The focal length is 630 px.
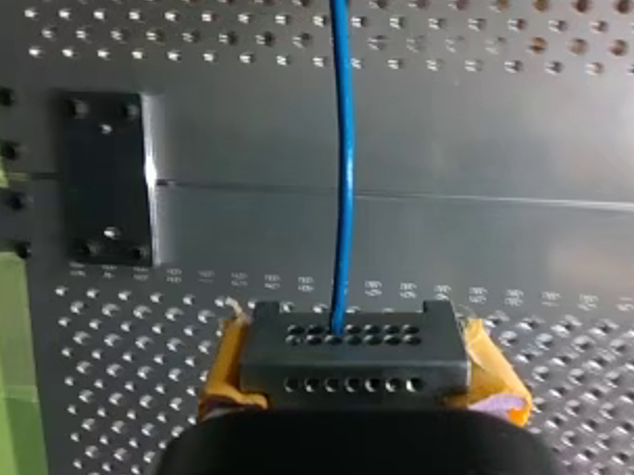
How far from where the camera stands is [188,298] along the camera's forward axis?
0.38 meters

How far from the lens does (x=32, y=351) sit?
1.329ft

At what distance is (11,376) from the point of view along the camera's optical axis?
1.351ft

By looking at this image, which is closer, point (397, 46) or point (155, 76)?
point (397, 46)

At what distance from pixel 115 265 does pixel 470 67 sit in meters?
0.23

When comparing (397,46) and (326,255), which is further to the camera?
(326,255)

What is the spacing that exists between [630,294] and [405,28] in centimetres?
19.0

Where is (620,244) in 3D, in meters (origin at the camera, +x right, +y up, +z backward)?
(0.165, -0.004, -0.335)

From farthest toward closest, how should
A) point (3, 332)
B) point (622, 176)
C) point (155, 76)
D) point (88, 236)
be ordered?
1. point (3, 332)
2. point (88, 236)
3. point (155, 76)
4. point (622, 176)

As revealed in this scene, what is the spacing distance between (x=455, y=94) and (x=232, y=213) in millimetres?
141

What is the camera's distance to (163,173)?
0.36 metres

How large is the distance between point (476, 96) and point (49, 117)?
23.9 centimetres

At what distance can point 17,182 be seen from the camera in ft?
1.25

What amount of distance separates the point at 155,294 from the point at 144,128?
10.0 cm

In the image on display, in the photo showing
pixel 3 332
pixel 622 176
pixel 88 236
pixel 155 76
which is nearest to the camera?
pixel 622 176

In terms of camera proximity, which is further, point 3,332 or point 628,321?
point 3,332

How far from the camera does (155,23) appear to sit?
34.5 centimetres

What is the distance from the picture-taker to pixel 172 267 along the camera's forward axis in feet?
1.24

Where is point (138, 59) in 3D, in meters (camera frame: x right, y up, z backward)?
(-0.097, 0.097, -0.351)

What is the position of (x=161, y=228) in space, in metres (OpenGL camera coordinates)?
(-0.091, 0.005, -0.373)

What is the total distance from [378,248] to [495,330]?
0.08 metres

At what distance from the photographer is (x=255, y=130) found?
1.151 feet

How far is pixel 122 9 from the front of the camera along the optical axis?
346 millimetres
